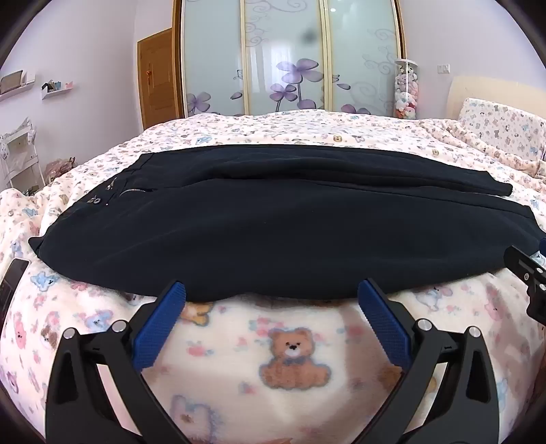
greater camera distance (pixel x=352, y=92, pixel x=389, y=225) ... pixel x=352, y=92
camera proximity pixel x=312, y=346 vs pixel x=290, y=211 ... pixel x=312, y=346
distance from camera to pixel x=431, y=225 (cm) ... 18.1
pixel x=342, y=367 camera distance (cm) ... 8.2
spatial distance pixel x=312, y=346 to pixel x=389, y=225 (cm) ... 14.2
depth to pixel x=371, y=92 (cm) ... 172.6
